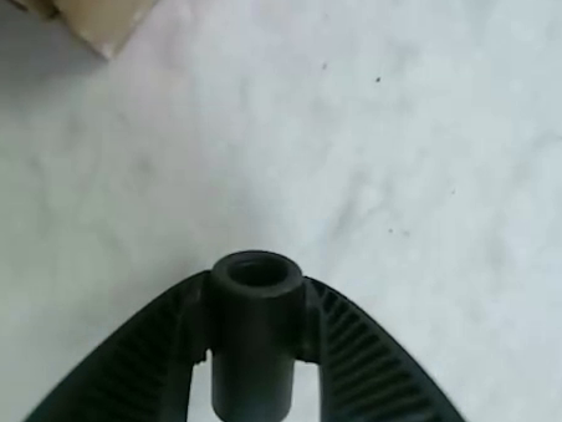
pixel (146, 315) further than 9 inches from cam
No.
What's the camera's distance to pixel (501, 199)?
6.2 inches.
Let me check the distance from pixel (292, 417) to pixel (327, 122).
3.2 inches.
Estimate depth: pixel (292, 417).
6.0 inches.
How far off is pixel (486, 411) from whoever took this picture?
6.3 inches.
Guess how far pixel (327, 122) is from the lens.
5.9 inches.
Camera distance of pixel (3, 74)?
5.5 inches.
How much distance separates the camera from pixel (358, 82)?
5.9 inches.
